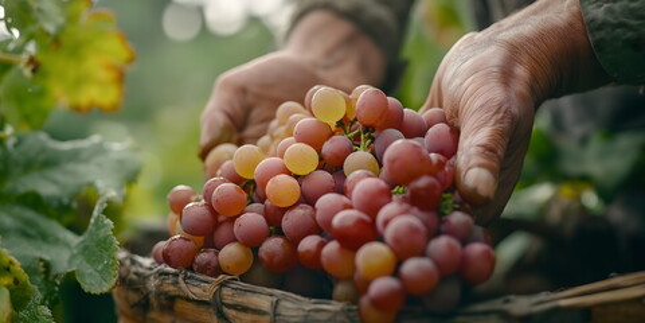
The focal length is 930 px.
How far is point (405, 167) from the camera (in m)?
0.451
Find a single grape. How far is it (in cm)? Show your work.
Position in the image: (406, 162)
Opposite edges: (383, 166), (429, 158)
Size in pixels = sqrt((429 - 383)**2 + (166 - 158)**2) = 47 px
True size ~ 2.2 cm
Distance = focal length * true size / size in pixels = 930 * 2.2 / 47 = 43.5 cm
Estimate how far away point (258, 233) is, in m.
0.499
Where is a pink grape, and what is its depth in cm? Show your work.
Position in the image: (352, 229)
Opposite edges: (332, 222), (375, 236)
Size in pixels = sqrt((375 - 332)**2 + (236 - 222)**2) = 45 px
True size ~ 2.2 cm
Distance = focal length * true size / size in pixels = 930 * 2.2 / 45 = 45.5 cm
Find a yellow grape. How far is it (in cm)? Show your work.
Position in the image: (375, 260)
Opposite edges: (356, 261), (395, 259)
Size in pixels = sqrt((395 - 356)**2 + (261 - 259)**2) = 39 px
True size ~ 1.8 cm
Distance = focal length * true size / size in pixels = 930 * 1.8 / 39 = 42.9 cm
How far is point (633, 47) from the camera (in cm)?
53.4
